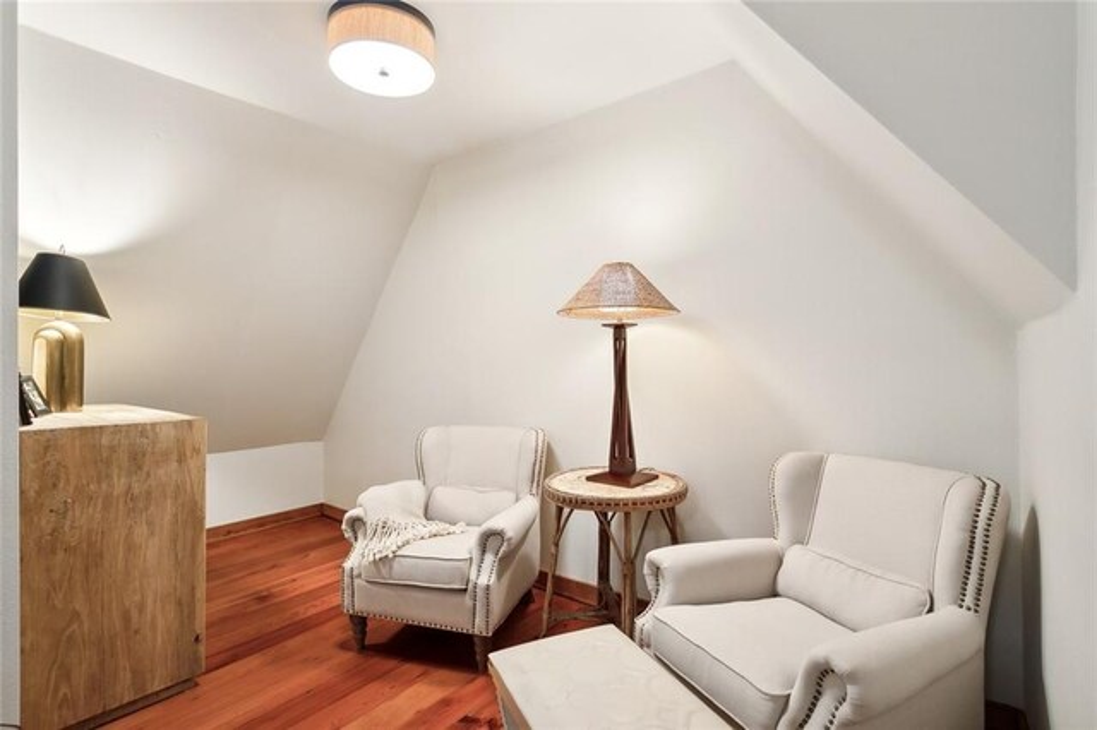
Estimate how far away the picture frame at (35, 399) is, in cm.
186.1
